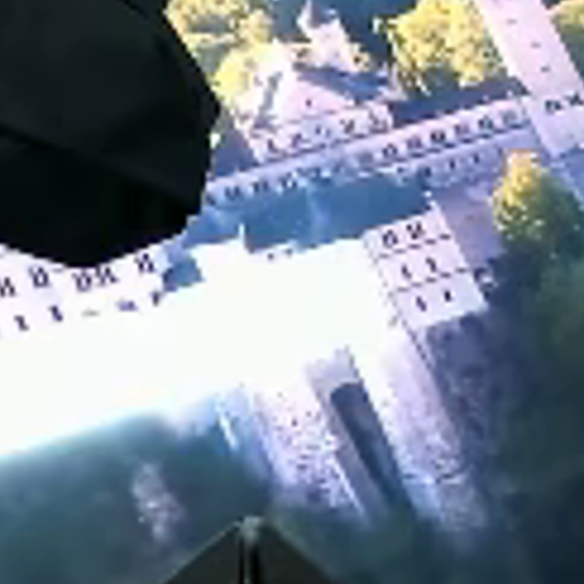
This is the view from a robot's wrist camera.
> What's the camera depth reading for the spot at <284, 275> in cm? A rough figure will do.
The spot at <284, 275> sits about 60 cm away.
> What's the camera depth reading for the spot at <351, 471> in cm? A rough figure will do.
The spot at <351, 471> sits about 56 cm away.
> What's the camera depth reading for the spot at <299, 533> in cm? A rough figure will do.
The spot at <299, 533> sits about 54 cm away.
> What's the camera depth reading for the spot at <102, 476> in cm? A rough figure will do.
The spot at <102, 476> sits about 53 cm away.
